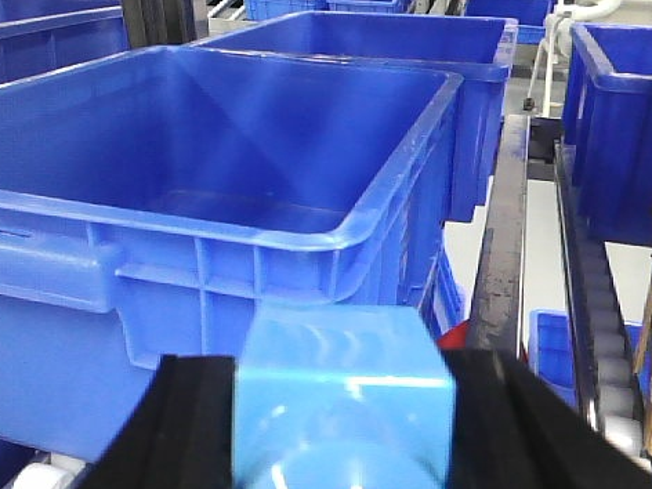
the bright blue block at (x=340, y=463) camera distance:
9 cm
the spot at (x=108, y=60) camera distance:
62 cm
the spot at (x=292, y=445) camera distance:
9 cm
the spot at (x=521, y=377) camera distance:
10 cm
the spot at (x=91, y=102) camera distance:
60 cm
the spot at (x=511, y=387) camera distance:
10 cm
